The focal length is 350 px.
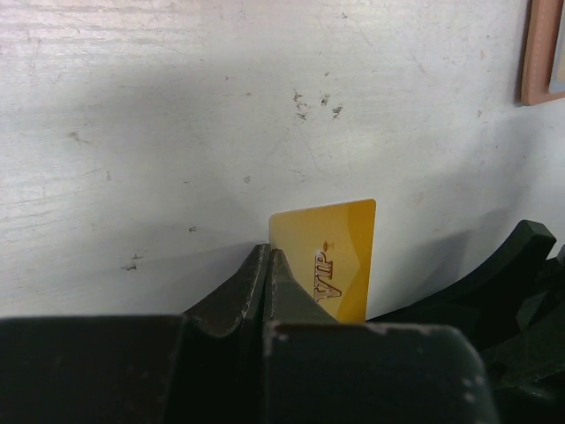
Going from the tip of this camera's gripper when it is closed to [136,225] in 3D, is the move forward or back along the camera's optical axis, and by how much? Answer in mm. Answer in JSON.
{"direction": "back", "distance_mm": 23}

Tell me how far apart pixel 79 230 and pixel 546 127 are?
237mm

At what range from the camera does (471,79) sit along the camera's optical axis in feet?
0.527

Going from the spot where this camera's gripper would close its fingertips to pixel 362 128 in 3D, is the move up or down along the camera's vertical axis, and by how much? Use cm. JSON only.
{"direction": "up", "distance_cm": 5.4}

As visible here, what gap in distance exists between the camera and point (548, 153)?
0.200 meters

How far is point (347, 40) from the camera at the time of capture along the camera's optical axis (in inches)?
5.19

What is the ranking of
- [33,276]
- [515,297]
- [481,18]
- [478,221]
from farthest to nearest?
[478,221], [515,297], [481,18], [33,276]

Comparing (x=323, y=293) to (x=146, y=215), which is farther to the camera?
(x=323, y=293)

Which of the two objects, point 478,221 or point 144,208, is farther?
point 478,221

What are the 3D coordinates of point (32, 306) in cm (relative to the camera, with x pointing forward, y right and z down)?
(12.2, -8.8, 3.2)

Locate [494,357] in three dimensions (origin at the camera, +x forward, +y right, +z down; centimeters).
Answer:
(13.9, 8.7, 5.7)

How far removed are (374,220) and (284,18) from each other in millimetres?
96

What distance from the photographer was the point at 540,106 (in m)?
0.184

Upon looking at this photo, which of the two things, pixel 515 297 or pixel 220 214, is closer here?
pixel 220 214

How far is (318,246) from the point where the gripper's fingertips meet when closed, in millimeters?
25

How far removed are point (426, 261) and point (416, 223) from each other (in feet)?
0.091

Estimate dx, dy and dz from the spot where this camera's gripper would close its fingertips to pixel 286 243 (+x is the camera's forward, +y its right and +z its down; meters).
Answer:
(0.004, 0.008, -0.005)

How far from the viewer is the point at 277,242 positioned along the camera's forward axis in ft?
0.497

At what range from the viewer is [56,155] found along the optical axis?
0.109 metres

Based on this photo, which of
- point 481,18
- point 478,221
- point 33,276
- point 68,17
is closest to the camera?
point 68,17

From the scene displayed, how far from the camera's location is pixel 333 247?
164 millimetres

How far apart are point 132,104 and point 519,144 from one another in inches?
7.66

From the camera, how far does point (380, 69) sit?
0.141 metres

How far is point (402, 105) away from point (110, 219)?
127 mm

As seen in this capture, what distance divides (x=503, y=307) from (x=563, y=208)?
10.2 cm

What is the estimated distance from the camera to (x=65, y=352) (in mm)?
31

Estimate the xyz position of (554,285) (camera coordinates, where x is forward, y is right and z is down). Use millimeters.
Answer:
(163, 130, 33)
